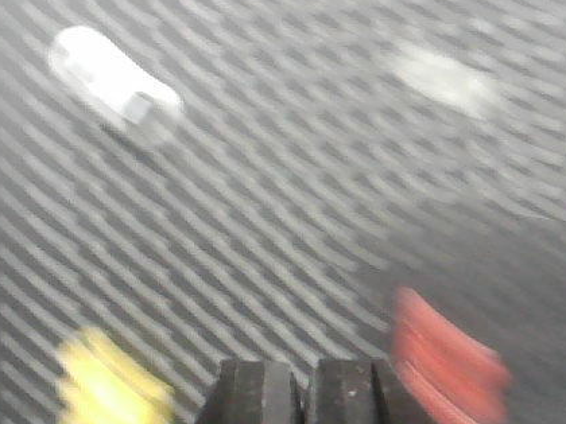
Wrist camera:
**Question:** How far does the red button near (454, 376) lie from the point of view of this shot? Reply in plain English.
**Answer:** Its depth is about 347 mm.

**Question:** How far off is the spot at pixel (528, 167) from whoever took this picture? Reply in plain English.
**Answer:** 339 mm from the camera.

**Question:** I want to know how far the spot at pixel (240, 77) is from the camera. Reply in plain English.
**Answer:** Estimated at 346 mm.

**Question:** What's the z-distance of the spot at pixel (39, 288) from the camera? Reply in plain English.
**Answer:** Maybe 358 mm.

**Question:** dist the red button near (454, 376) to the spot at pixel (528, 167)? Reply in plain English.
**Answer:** About 115 mm, straight-line.

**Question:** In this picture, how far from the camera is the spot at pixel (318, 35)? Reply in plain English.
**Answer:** Approximately 343 mm.

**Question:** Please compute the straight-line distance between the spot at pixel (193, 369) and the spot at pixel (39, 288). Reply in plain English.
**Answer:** Around 92 mm, point to point.

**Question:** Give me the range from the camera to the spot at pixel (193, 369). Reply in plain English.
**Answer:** Maybe 355 mm.

